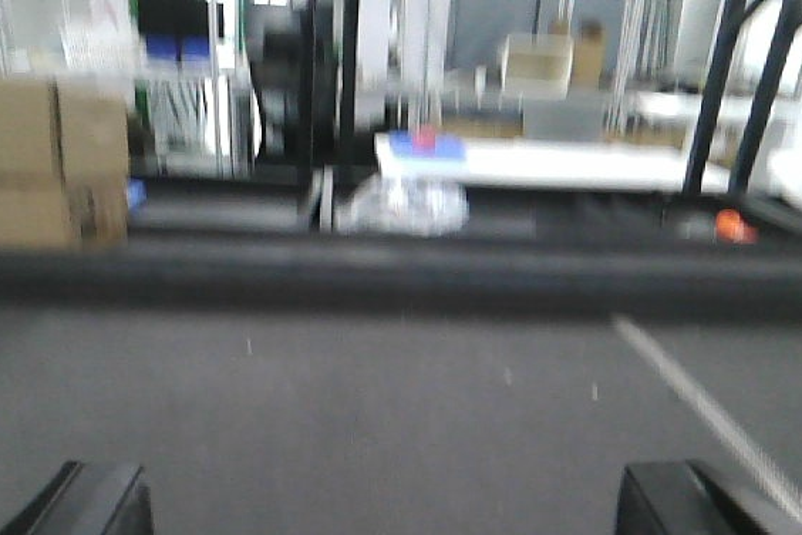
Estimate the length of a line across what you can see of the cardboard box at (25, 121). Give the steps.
Physical size ≈ 11.4 cm
Endpoints: (24, 177), (26, 80)
Size in pixels = √((26 − 24)² + (177 − 80)²) = 97 px
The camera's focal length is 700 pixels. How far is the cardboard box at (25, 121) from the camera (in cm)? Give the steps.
Depth = focal length × physical size / size in pixels = 700 × 11.4 / 97 = 82.3 cm
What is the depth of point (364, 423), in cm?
68.3
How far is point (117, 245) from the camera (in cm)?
96.7
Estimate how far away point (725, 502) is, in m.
0.094
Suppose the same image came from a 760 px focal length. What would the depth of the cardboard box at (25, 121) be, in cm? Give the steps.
Depth = focal length × physical size / size in pixels = 760 × 11.4 / 97 = 89.3 cm
